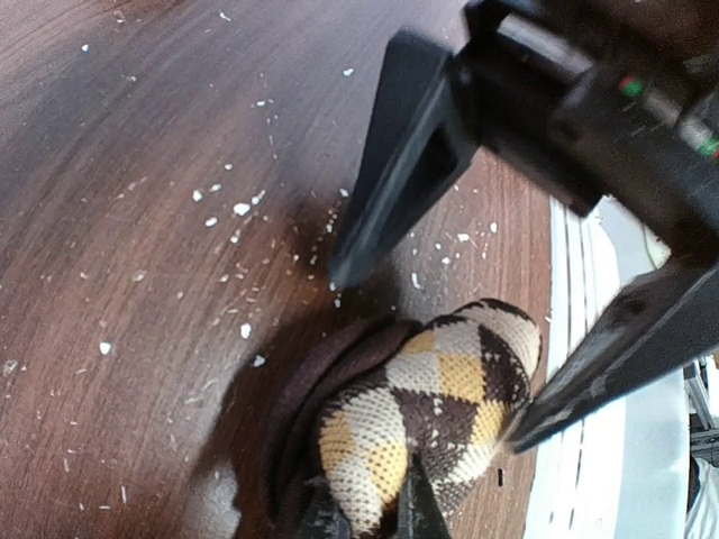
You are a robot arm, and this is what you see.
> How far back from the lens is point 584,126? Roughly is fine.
Approximately 7 cm
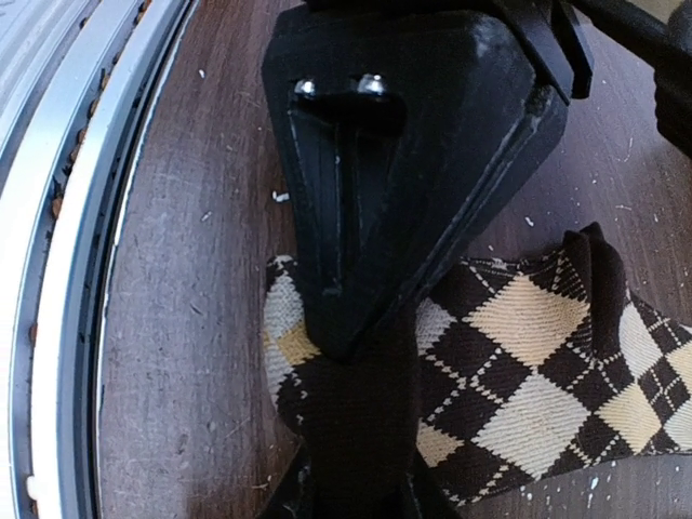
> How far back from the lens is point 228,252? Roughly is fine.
Approximately 11 cm
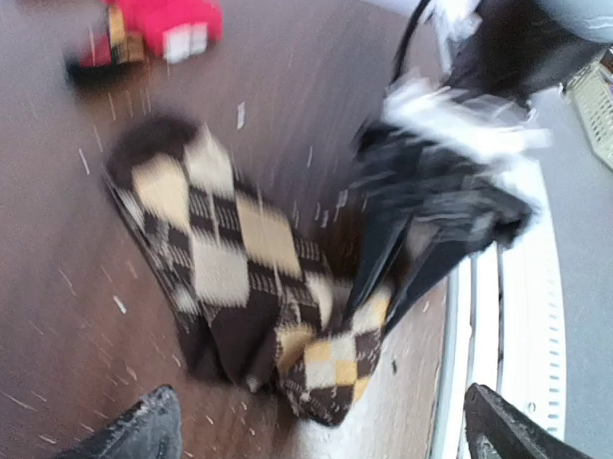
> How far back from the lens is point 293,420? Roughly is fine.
Approximately 17 cm
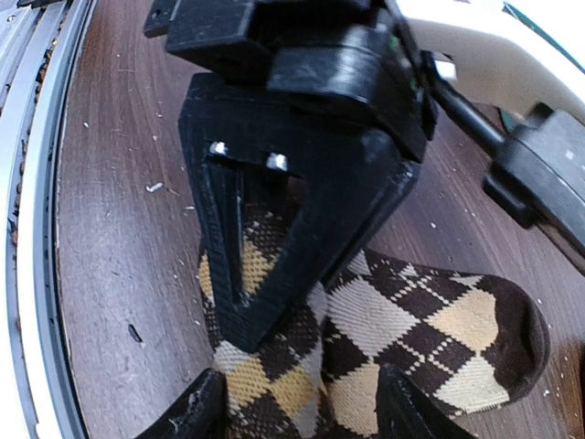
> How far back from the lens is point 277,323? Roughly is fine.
Approximately 9 cm
